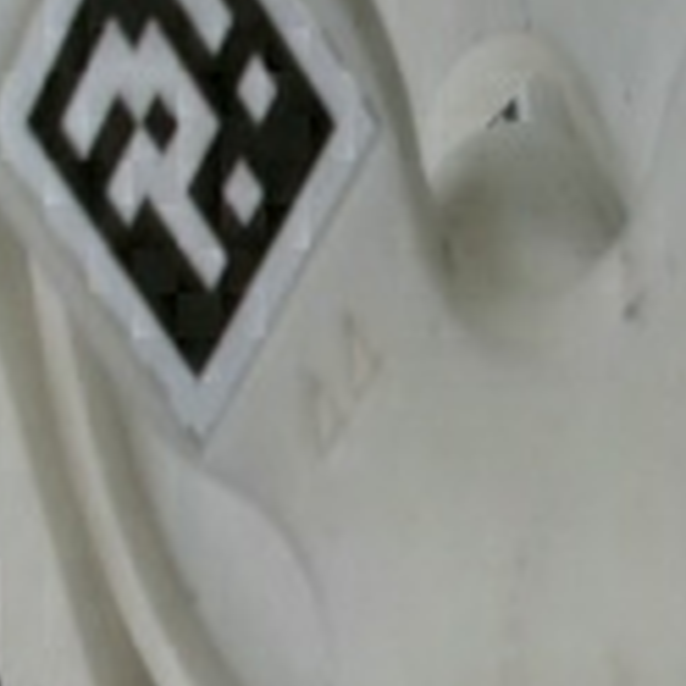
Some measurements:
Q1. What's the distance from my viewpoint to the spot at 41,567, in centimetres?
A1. The range from the camera to the spot at 41,567 is 20.0 centimetres.

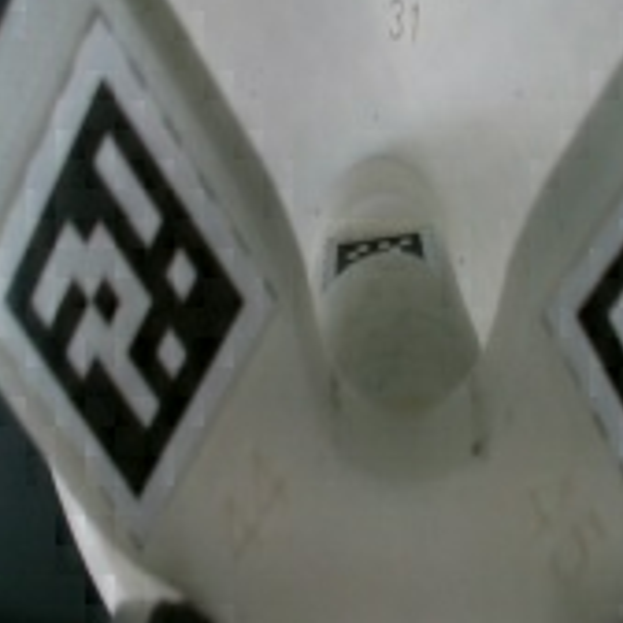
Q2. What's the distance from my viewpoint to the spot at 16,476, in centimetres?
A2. The range from the camera to the spot at 16,476 is 20.0 centimetres.

